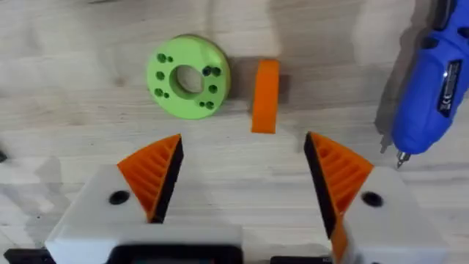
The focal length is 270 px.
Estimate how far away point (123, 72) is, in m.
0.307
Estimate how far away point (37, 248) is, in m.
0.491
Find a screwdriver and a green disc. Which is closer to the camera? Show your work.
Screwdriver: pixel (438, 81), depth ≈ 22.6 cm
Green disc: pixel (187, 50), depth ≈ 26.6 cm
Depths: 22.6 < 26.6
Closer to the camera: screwdriver
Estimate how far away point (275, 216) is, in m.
0.377
